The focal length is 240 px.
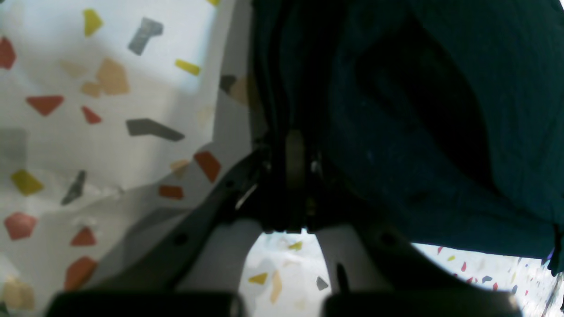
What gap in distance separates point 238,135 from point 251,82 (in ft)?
0.08

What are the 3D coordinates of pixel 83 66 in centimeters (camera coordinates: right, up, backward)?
(-7.0, 3.3, -8.2)

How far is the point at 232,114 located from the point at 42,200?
73mm

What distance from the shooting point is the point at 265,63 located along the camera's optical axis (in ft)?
0.35

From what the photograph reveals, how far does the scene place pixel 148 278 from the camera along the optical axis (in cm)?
5.3

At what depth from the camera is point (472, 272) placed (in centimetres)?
21.0

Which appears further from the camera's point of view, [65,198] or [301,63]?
[301,63]

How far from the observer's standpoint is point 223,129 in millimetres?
107

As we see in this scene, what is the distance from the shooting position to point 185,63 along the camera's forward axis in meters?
0.10

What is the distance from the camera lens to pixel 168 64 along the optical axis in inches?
3.70

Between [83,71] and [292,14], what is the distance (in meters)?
0.09

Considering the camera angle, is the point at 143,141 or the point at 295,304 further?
the point at 295,304

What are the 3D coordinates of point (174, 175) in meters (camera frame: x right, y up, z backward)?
(-0.046, -0.006, -0.099)

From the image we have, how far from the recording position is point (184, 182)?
0.332 feet

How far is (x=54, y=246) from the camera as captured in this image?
0.08 meters

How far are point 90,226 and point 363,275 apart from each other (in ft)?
0.31

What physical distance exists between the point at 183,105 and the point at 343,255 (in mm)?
83

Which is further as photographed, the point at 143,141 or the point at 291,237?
the point at 291,237

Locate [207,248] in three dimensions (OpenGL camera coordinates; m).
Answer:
(-0.021, -0.023, -0.063)

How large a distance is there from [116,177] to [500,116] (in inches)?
10.68

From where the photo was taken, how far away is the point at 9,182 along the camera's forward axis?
0.07 m
